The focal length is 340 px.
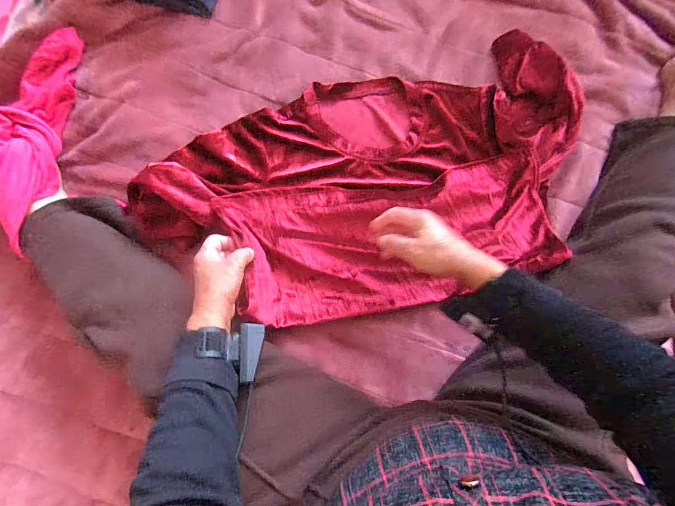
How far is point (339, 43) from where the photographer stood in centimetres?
56.6

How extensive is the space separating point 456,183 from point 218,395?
434 millimetres

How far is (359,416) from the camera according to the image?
17.77 inches

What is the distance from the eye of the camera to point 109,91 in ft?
1.791

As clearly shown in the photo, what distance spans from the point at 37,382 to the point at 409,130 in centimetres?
70.3

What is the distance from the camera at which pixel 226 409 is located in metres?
0.352

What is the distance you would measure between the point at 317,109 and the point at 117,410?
0.563 metres

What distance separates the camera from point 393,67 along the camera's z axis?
0.575m

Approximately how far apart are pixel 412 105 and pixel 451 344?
1.274 ft

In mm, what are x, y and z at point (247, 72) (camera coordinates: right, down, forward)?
(-147, -296, 561)

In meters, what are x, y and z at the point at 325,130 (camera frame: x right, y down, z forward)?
(-0.019, -0.195, 0.548)

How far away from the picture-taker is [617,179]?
20.85 inches

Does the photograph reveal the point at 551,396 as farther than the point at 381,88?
No

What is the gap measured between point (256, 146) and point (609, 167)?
1.865 feet

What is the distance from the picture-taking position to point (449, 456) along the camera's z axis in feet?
1.104

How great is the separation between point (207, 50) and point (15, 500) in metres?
0.754

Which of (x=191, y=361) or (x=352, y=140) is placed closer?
(x=191, y=361)

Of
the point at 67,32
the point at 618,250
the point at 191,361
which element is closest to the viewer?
the point at 191,361

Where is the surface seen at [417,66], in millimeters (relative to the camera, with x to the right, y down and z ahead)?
(135, -316, 577)

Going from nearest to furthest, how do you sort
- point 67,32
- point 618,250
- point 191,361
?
point 191,361 < point 618,250 < point 67,32

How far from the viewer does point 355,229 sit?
21.01 inches

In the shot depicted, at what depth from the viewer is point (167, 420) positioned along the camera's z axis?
32.5cm
